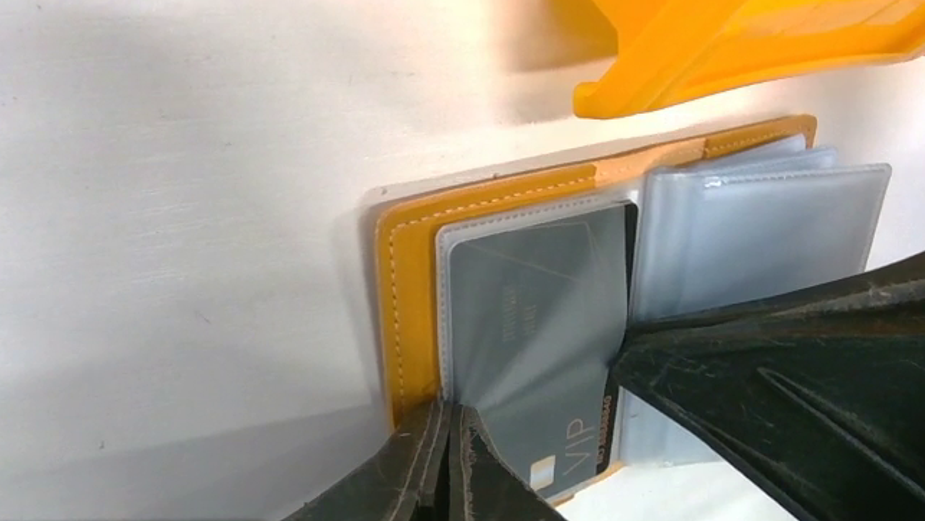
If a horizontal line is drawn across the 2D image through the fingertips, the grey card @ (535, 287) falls above it.
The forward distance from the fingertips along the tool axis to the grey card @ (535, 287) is 2.4cm.
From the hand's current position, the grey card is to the right.
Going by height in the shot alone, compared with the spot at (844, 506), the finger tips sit higher.
